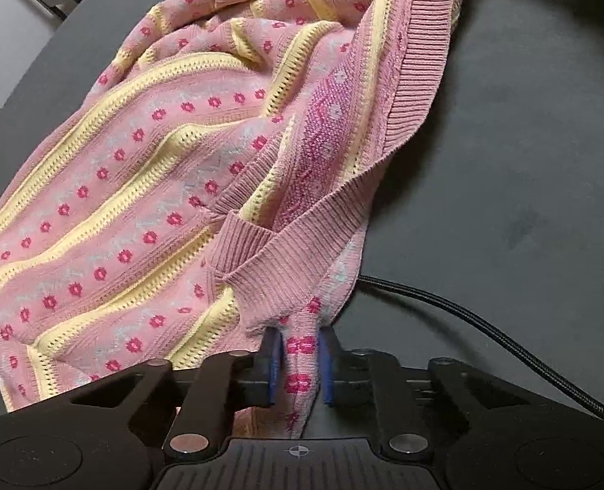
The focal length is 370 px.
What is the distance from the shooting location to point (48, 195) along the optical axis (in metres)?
0.176

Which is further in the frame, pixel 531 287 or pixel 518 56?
pixel 518 56

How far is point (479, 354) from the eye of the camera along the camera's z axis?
0.148 m

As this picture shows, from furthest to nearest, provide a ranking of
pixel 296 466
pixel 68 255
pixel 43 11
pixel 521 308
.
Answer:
pixel 43 11
pixel 68 255
pixel 521 308
pixel 296 466

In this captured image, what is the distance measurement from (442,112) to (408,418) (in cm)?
17.0

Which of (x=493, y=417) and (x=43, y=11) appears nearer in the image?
(x=493, y=417)

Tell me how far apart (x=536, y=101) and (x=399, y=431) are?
196mm

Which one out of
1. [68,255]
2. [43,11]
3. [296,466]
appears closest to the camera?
[296,466]

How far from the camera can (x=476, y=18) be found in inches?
7.90

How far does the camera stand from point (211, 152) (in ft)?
0.591

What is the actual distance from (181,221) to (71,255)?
2.63 inches

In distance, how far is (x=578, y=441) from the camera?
51 millimetres

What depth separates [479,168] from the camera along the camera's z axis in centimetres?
17.4

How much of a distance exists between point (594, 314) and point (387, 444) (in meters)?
0.140

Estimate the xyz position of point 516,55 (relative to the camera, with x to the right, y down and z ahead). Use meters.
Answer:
(0.133, -0.117, 0.184)

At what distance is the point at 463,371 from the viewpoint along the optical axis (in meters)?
0.088

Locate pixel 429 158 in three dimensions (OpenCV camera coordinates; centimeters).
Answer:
(6.5, -4.5, 18.3)

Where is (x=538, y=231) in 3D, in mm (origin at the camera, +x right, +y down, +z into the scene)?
(113, -6, 155)

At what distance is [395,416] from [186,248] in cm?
13.7

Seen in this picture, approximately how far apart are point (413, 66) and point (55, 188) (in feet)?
0.648

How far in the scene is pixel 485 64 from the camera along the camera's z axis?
18.9 centimetres

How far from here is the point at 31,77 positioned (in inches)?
17.26

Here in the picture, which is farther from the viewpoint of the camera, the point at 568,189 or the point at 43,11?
the point at 43,11
